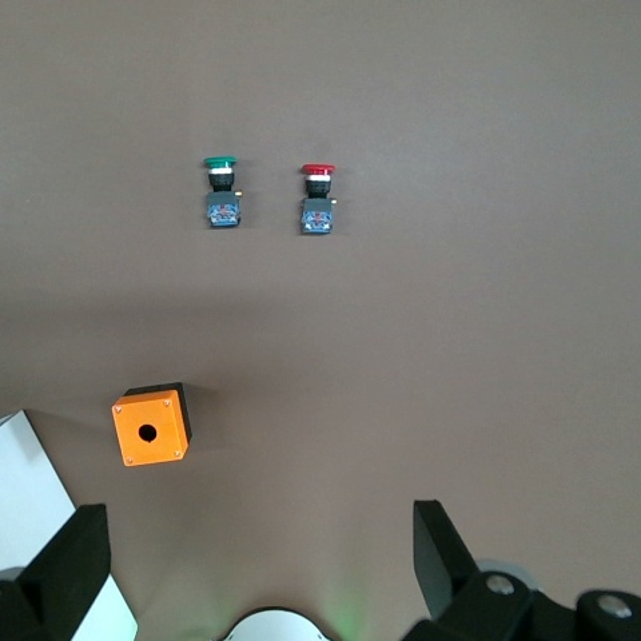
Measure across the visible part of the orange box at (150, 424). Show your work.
Physical size ≈ 8.4 cm
Edge pixels: (116, 430), (187, 419)
Size in the image = √((187 - 116)² + (430 - 419)²) = 72 px
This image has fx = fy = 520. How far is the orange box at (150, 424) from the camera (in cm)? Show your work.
Distance from the camera = focal length · physical size / size in the image = 520 · 8.4 / 72 = 60.7 cm
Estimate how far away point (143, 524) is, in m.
0.706
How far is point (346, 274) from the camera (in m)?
0.637
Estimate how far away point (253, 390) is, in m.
0.667
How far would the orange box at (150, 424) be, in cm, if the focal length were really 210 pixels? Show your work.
Distance from the camera = focal length · physical size / size in the image = 210 · 8.4 / 72 = 24.5 cm
